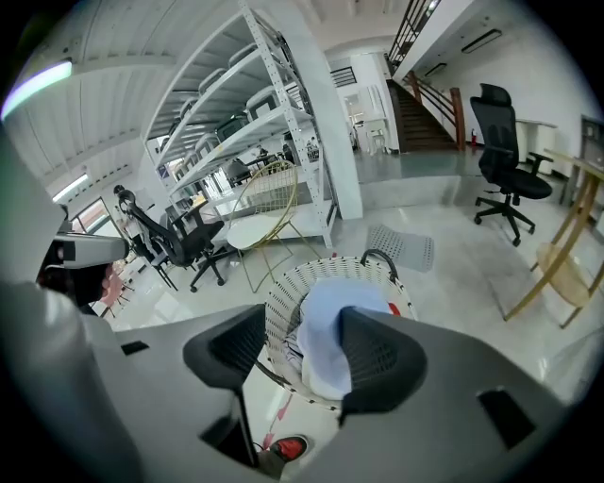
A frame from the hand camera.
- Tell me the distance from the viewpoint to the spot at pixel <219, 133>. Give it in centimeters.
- about 92.6 cm
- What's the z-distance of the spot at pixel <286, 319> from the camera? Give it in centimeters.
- about 44.7 cm
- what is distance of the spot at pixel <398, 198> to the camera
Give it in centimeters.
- about 124.8 cm
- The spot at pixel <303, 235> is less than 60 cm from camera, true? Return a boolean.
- false
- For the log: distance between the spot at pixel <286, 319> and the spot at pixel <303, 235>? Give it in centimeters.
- about 76.1 cm
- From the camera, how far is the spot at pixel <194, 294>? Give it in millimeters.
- about 1180 mm
